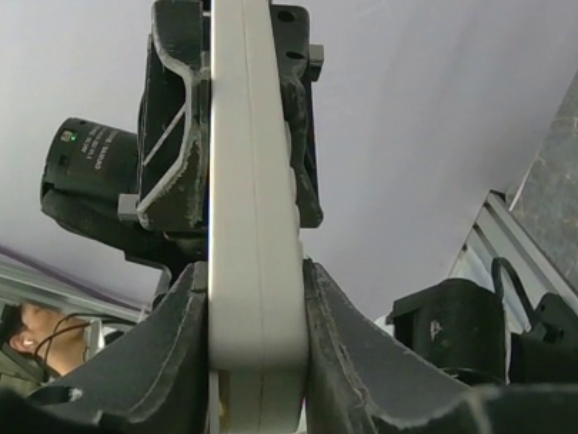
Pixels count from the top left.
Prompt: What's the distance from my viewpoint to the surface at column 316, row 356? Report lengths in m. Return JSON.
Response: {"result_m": 0.109}

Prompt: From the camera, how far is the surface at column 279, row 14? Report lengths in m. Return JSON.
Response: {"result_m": 0.262}

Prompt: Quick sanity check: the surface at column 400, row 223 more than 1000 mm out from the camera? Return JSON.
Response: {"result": false}

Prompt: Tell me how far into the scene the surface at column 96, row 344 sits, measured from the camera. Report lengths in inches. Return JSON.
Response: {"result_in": 31.4}

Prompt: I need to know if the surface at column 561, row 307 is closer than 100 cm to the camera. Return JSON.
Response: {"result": true}

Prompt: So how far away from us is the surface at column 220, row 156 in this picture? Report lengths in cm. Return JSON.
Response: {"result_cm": 14.6}

